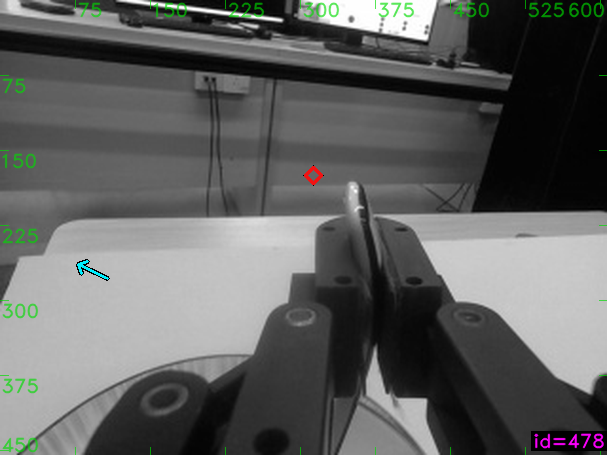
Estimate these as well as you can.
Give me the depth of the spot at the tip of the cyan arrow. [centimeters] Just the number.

33

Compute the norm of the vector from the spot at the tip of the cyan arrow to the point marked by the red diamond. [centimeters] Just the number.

128

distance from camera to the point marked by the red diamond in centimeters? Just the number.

157

